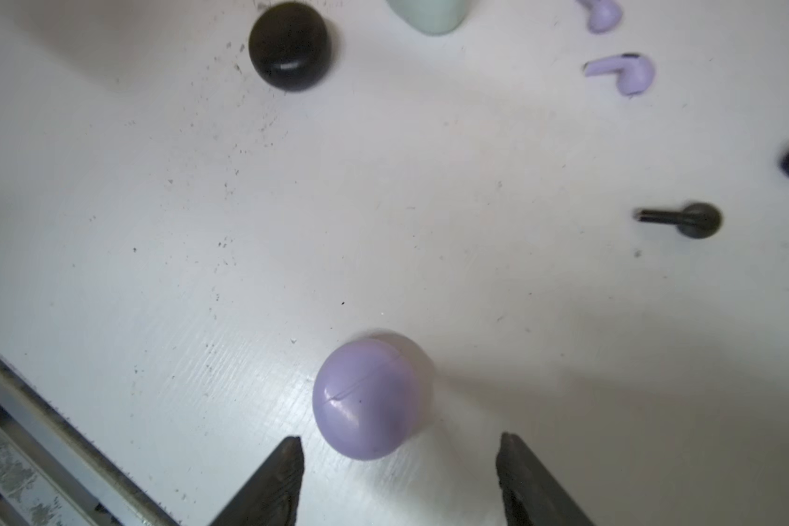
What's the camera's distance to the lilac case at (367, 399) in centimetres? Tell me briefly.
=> Roughly 13.7 cm from the viewpoint.
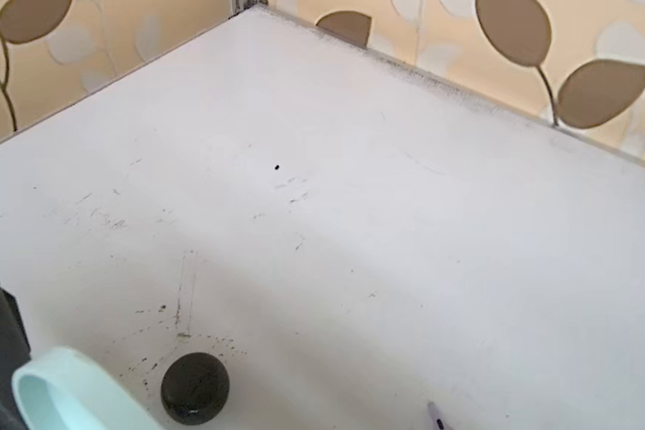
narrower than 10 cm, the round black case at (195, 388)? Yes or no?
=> Yes.
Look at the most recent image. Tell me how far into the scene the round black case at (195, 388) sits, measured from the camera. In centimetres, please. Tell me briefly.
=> 35.7 cm.
